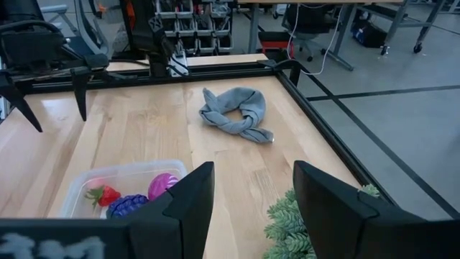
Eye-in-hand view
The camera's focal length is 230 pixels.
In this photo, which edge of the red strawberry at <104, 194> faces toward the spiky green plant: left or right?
Right
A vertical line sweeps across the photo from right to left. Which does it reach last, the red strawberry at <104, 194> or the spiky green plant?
The red strawberry
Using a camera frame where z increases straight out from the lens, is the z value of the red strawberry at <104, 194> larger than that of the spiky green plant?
Yes
